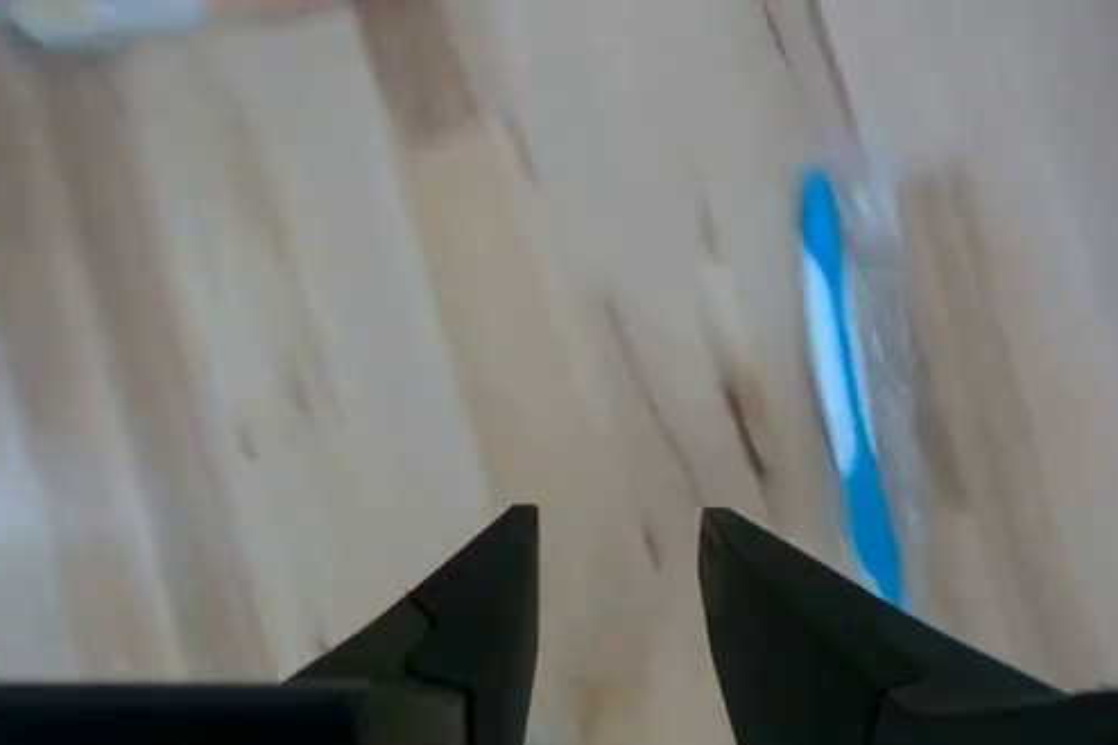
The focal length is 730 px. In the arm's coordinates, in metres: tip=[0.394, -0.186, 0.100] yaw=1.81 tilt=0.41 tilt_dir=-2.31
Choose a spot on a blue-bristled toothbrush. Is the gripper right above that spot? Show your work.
Blue-bristled toothbrush: pixel (838, 370)
Spot straight below the gripper: (677, 467)
Error right in the image ≈ 0.044 m
Error up in the image ≈ 0.028 m
Image right, in the arm's axes = (cos(yaw), sin(yaw)) = (cos(1.81), sin(1.81)) = (-0.237, 0.972)
Image up, in the arm's axes = (-sin(yaw), cos(yaw)) = (-0.972, -0.237)
Move = error right * image right + error up * image up = 0.044 * (-0.237, 0.972) + 0.028 * (-0.972, -0.237) = (-0.038, 0.036) m
Target = tip + move = (0.394, -0.186) + (-0.038, 0.036) = (0.356, -0.150) m
Distance to move = sqrt((-0.038)^2 + 0.036^2) = 0.052 m
Lined up (within 0.02 m)? 0.052 >= 0.02, so no
